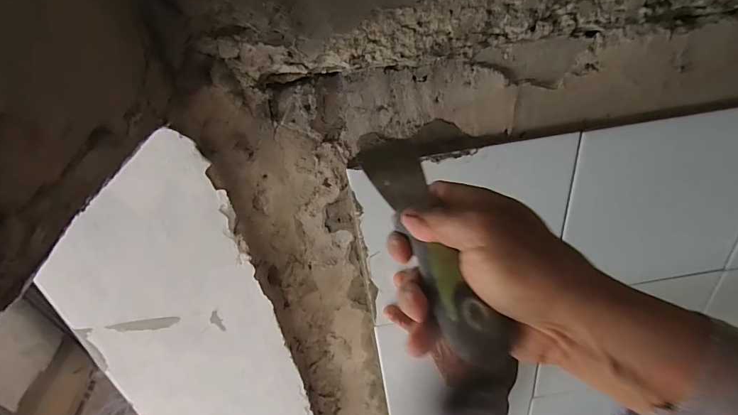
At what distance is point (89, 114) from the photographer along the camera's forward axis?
188 millimetres

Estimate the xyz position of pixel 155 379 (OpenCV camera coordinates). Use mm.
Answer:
(-224, 181, 426)

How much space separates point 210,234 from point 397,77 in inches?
7.80

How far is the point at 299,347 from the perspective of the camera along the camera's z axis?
46.3 centimetres

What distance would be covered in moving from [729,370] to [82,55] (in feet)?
1.032

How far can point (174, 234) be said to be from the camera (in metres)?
0.335

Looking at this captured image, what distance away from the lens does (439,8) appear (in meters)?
0.287

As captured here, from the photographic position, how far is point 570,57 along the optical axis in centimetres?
32.0

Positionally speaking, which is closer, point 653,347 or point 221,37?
point 653,347

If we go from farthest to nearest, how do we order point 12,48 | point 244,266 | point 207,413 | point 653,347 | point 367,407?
point 367,407
point 207,413
point 244,266
point 653,347
point 12,48

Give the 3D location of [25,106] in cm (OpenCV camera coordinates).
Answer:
(-12.6, -3.7, 15.0)

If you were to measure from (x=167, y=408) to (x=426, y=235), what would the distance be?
405mm

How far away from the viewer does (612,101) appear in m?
0.334

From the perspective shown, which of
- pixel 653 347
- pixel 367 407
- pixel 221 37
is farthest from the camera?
pixel 367 407

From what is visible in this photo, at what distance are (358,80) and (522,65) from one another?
0.130 metres

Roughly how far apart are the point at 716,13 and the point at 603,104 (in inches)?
3.89

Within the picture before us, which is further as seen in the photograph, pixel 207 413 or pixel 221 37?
pixel 207 413

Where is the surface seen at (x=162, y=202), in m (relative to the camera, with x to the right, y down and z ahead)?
(-0.159, -0.004, 0.314)

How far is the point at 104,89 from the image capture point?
20.4 centimetres

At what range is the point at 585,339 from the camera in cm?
18.1

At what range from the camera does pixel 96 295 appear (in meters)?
0.355

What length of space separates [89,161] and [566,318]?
0.224 meters

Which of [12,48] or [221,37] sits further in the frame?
[221,37]
